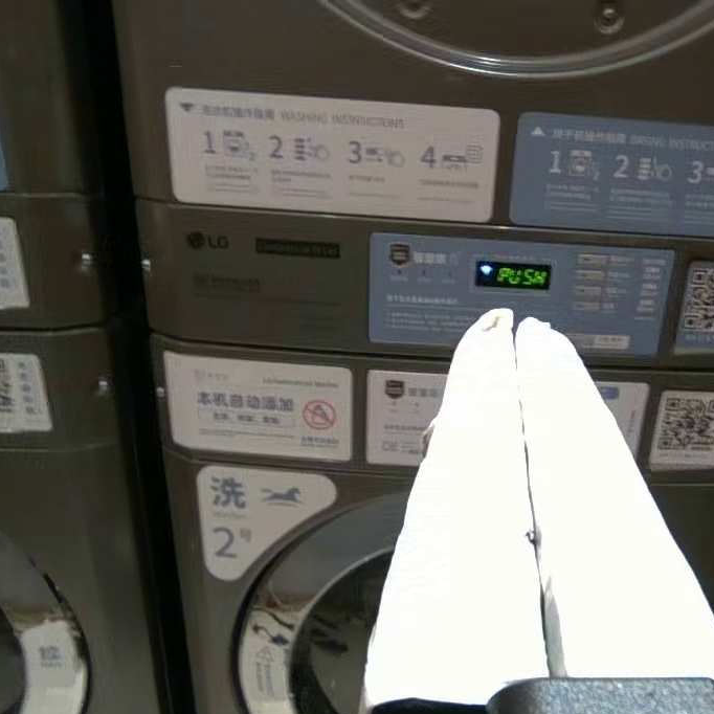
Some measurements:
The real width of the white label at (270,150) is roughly 0.093 m.
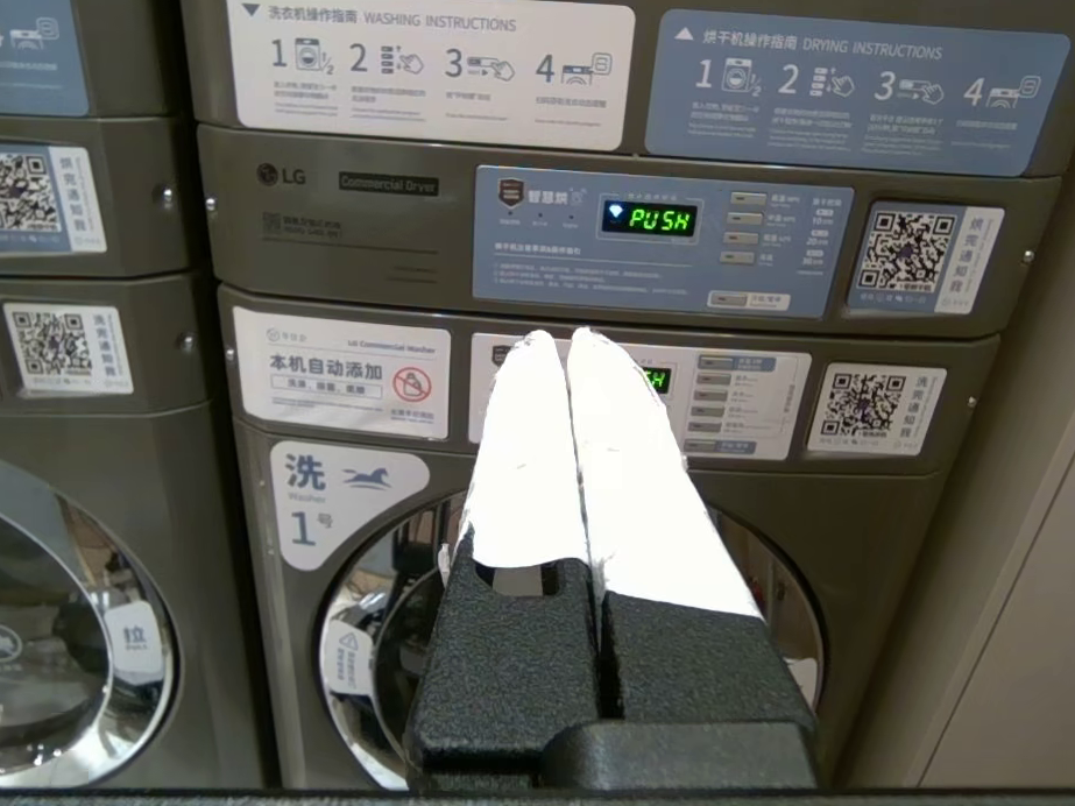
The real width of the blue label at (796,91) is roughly 0.096 m.
